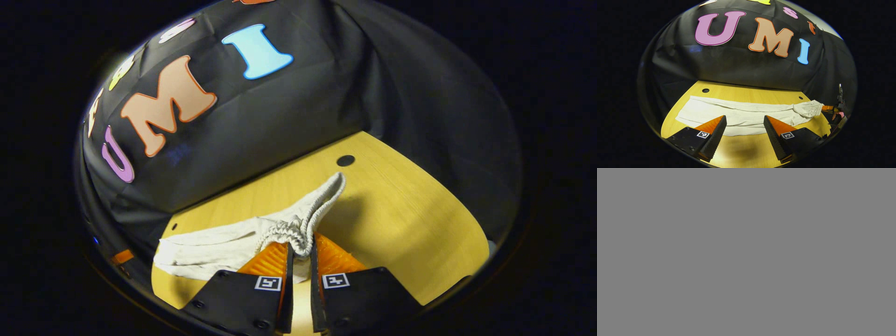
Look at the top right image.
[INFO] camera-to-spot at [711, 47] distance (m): 0.364
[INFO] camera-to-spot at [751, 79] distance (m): 0.554
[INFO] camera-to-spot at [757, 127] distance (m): 0.261
